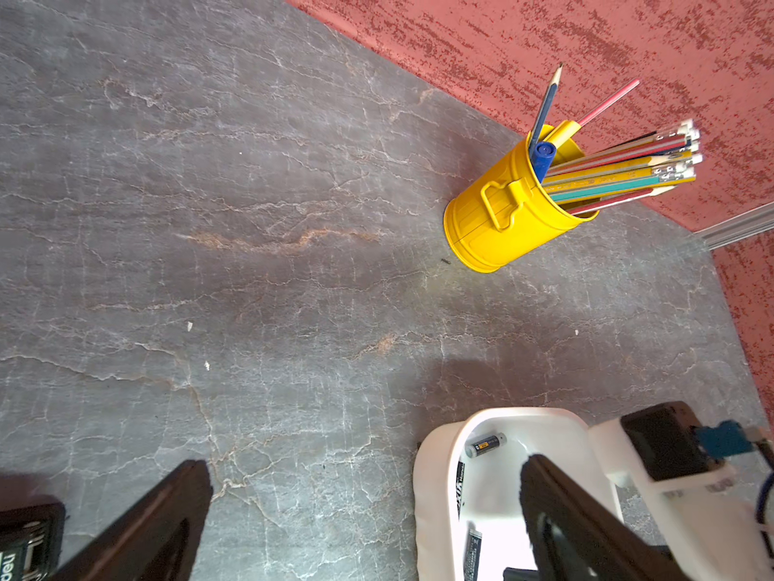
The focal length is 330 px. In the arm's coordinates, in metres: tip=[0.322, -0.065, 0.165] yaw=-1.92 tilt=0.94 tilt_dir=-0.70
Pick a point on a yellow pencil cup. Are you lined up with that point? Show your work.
Yellow pencil cup: pixel (505, 216)
Going straight down, the gripper lands at: (270, 450)
Gap right in the picture ≈ 0.174 m
Gap up in the picture ≈ 0.177 m
Picture right, in the arm's axes = (cos(yaw), sin(yaw)) = (cos(-1.92), sin(-1.92)) = (-0.342, -0.940)
Picture up, in the arm's axes = (-sin(yaw), cos(yaw)) = (0.940, -0.342)
Move = gap right · picture right + gap up · picture up = 0.174 · (-0.342, -0.940) + 0.177 · (0.940, -0.342) = (0.107, -0.224) m
New position = tip + move = (0.322, -0.065) + (0.107, -0.224) = (0.429, -0.289) m
Distance to move = √(0.107² + (-0.224)²) = 0.248 m
Lined up (within 0.02 m)? 0.248 ≥ 0.02, so no
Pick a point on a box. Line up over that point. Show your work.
Box: pixel (435, 453)
Going straight down, the gripper lands at: (270, 450)
Gap right in the picture ≈ 0.107 m
Gap up in the picture ≈ -0.002 m
Picture right, in the arm's axes = (cos(yaw), sin(yaw)) = (cos(-1.92), sin(-1.92)) = (-0.342, -0.940)
Picture up, in the arm's axes = (-sin(yaw), cos(yaw)) = (0.940, -0.342)
Move = gap right · picture right + gap up · picture up = 0.107 · (-0.342, -0.940) + (-0.002) · (0.940, -0.342) = (-0.038, -0.100) m
New position = tip + move = (0.322, -0.065) + (-0.038, -0.100) = (0.284, -0.165) m
Distance to move = √((-0.038)² + (-0.100)²) = 0.107 m
Already lined up (within 0.02 m)? 0.107 ≥ 0.02, so no
